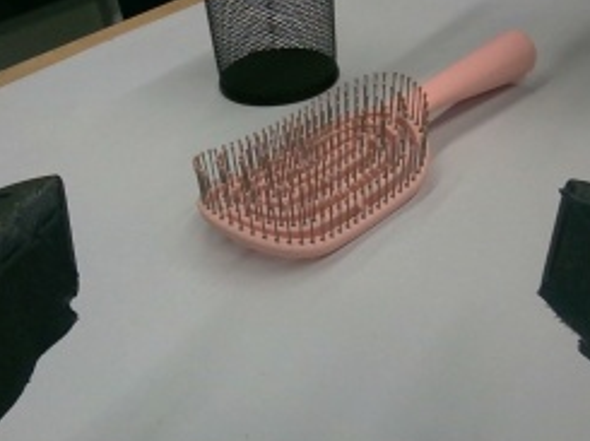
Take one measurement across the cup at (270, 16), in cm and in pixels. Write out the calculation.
Real span: about 7.7 cm
Edges: (207, 20), (332, 14)
Span in pixels = sqrt((332 - 207)^2 + (20 - 14)^2) = 125 px
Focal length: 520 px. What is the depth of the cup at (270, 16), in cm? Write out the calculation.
Distance from the camera = focal length * real span / span in pixels = 520 * 7.7 / 125 = 32.0 cm
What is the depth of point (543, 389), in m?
0.16
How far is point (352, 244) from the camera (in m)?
0.22
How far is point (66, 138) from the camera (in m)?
0.33
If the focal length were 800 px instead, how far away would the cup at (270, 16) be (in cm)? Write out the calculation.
Distance from the camera = focal length * real span / span in pixels = 800 * 7.7 / 125 = 49.3 cm
